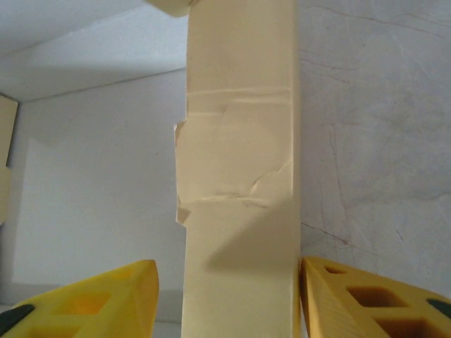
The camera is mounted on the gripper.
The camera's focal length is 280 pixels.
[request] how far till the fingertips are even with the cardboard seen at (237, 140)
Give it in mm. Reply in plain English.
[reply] Looks like 21 millimeters.
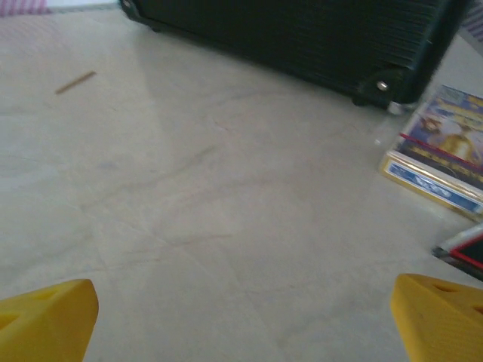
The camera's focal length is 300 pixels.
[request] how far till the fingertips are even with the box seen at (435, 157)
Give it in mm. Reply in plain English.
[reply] Looks like 94 millimeters.
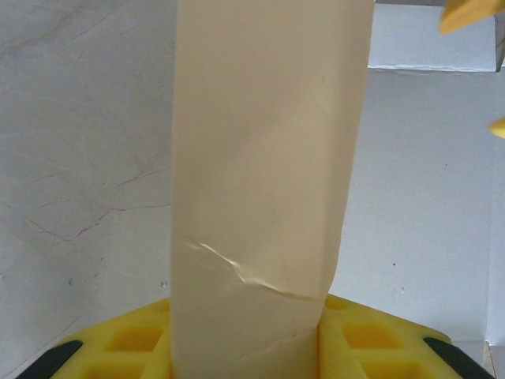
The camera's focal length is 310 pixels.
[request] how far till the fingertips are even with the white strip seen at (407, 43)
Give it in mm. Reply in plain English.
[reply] Looks like 160 millimeters.
